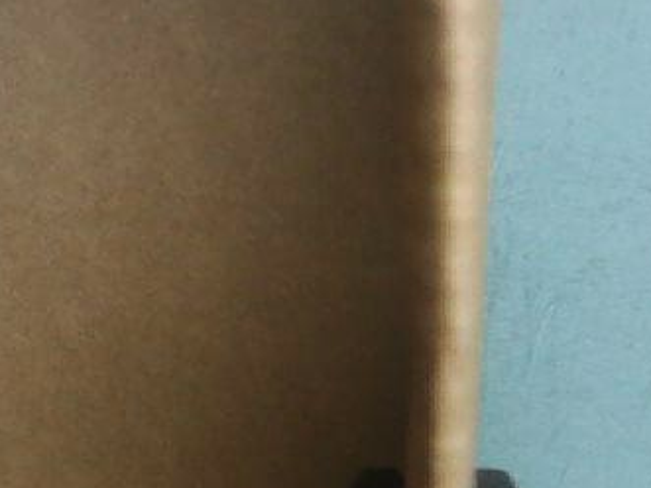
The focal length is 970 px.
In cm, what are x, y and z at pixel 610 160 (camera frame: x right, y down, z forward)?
(9.4, -2.8, 31.6)

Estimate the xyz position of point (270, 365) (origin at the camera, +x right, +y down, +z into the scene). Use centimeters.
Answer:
(-1.0, 2.1, 17.2)

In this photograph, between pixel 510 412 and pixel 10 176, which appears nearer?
pixel 10 176

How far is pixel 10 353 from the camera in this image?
0.180 m

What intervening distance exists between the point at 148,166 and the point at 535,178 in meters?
0.177

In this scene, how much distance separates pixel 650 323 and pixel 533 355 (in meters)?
0.040

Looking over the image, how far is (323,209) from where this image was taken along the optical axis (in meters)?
0.164

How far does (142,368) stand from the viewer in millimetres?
176

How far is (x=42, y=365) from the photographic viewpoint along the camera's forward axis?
0.589 ft

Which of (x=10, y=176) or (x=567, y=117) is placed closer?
(x=10, y=176)

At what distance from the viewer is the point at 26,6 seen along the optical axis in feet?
0.543

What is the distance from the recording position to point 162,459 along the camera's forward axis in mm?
180

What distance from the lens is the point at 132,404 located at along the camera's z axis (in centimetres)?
17.8

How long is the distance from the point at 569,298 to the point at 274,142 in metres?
0.176

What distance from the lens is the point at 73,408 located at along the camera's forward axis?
0.592 ft

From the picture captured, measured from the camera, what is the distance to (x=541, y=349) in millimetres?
310

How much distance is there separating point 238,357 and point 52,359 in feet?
0.111

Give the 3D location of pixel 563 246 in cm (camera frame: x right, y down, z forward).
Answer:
(7.8, 0.1, 31.3)

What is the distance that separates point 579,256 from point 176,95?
0.185 metres

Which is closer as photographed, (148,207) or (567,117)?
(148,207)
